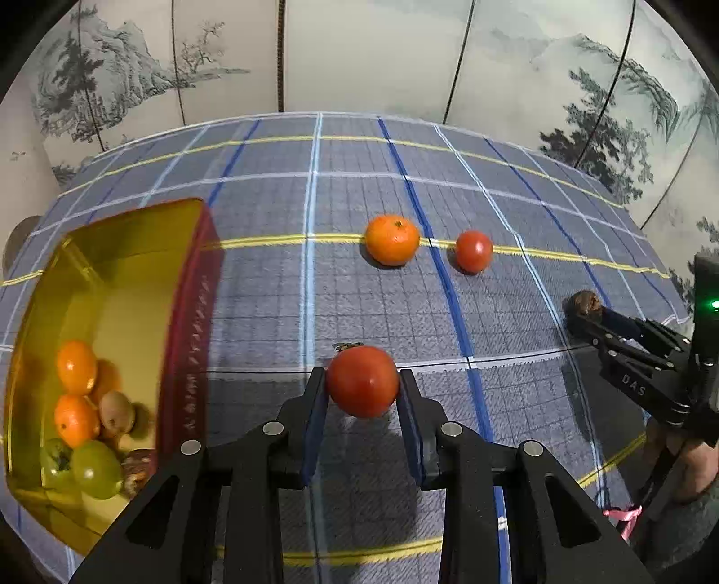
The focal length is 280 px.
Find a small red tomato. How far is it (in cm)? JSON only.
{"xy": [473, 250], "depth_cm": 19.3}
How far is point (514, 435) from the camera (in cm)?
13.9
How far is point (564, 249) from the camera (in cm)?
25.4
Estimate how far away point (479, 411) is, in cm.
14.8
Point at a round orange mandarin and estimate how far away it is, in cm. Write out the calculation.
Position in the image: (392, 239)
Opposite edges: (364, 233), (419, 247)
Size in the image = sqrt((419 - 364)^2 + (247 - 233)^2) = 57 px
Real size: about 4.0 cm
Depth = focal length * real size / size in the image = 280 * 4.0 / 57 = 19.6 cm
